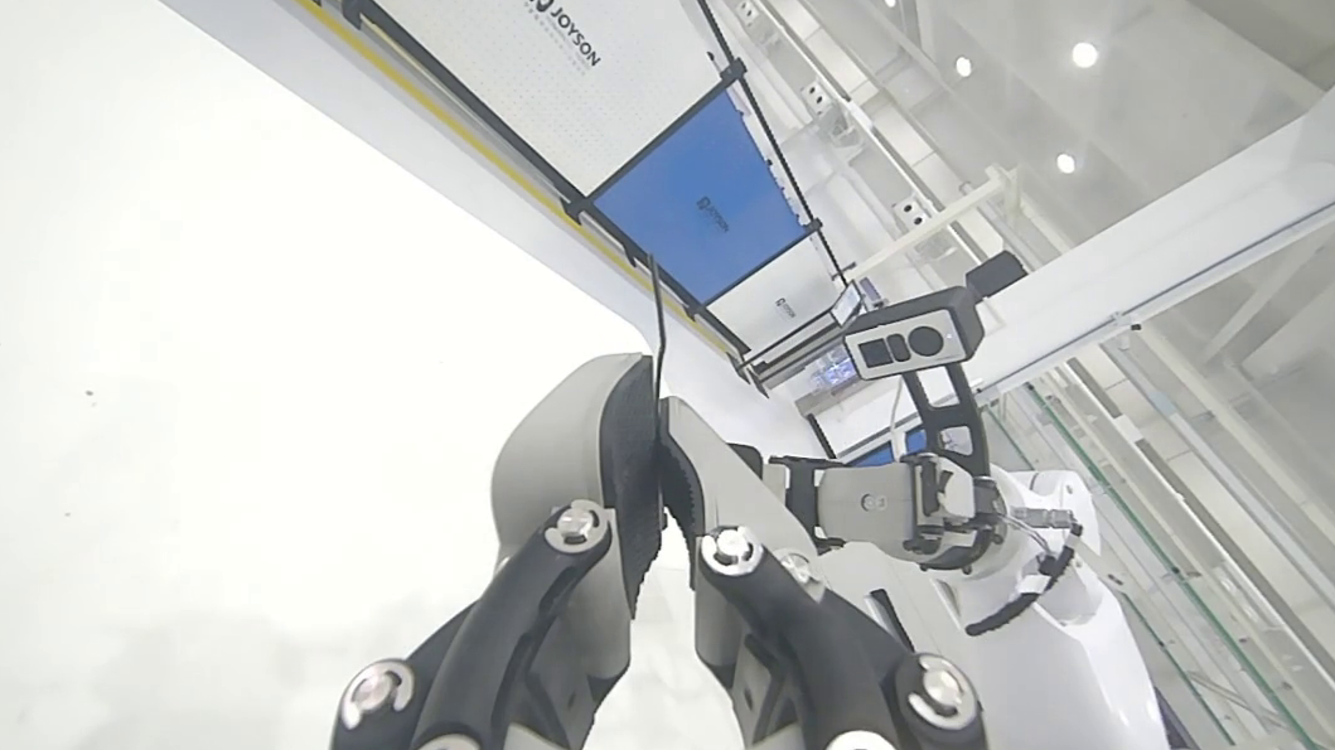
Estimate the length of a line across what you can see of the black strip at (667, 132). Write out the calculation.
True size ≈ 83.9 cm
Opposite edges: (594, 200), (743, 63)
Apparent size = √((743 − 594)² + (200 − 63)²) = 202 px
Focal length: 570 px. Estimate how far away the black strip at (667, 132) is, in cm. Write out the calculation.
Distance = focal length × true size / apparent size = 570 × 83.9 / 202 = 236.7 cm
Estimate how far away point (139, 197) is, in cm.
27.5
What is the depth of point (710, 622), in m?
0.091
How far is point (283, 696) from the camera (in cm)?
21.6
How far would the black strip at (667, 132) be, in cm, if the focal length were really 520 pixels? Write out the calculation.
Distance = focal length × true size / apparent size = 520 × 83.9 / 202 = 216.0 cm
